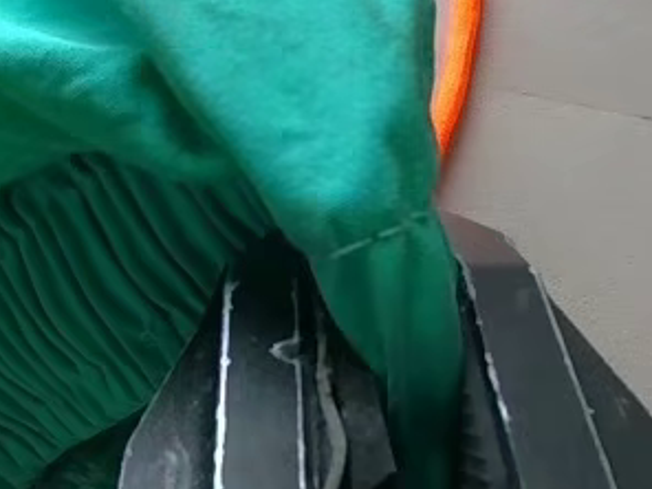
**Question:** how far away is the gathered waistband @ (18, 289) from the camera in this shot
**Answer:** Depth: 0.101 m.

**Question:** I need to know: is the surface at (122, 256) nearer the camera than the surface at (573, 124) is?
**Answer:** Yes

**Question:** Based on this photo, what's the distance between the surface at (122, 256) and the gathered waistband @ (18, 289)?
**Answer:** roughly 0.014 m

**Question:** Estimate how far from the lens the surface at (7, 29) is.
**Answer:** About 0.079 m from the camera.

